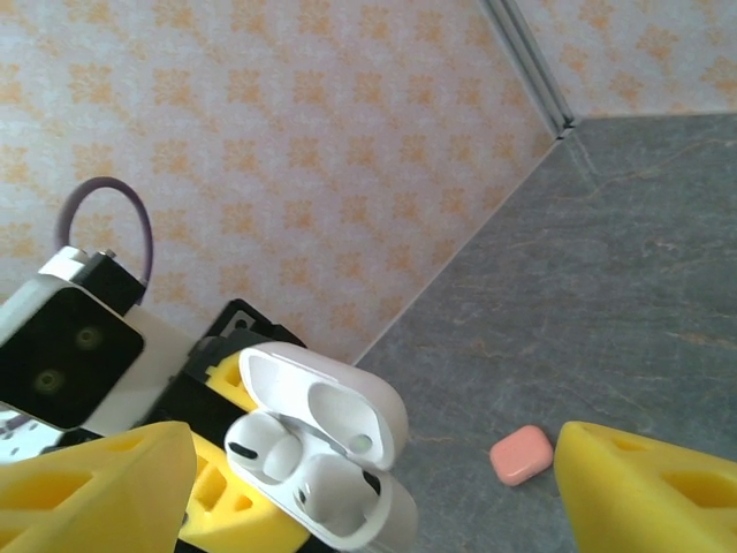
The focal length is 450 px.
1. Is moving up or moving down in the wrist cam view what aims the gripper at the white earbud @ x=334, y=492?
down
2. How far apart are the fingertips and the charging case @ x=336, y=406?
2.4 centimeters
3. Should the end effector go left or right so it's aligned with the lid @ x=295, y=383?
left
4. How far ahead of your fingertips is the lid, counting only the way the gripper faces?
2.7 centimeters
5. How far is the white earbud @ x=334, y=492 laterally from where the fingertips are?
left 0.9 centimeters
